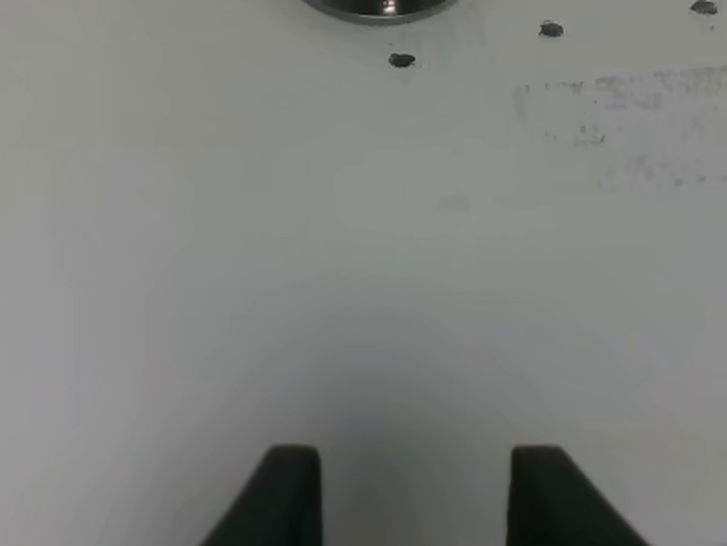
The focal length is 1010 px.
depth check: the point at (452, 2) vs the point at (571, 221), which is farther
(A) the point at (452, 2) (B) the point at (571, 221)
A
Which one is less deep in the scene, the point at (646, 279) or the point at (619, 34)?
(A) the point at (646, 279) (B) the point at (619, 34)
A
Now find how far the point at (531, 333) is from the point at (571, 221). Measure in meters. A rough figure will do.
0.06 m
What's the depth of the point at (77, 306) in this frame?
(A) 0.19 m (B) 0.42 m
B
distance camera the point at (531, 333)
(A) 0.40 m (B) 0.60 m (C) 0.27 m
A
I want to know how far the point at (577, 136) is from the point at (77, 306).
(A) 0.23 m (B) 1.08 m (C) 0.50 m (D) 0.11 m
A
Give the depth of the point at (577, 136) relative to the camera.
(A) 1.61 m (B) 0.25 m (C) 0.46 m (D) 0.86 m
C
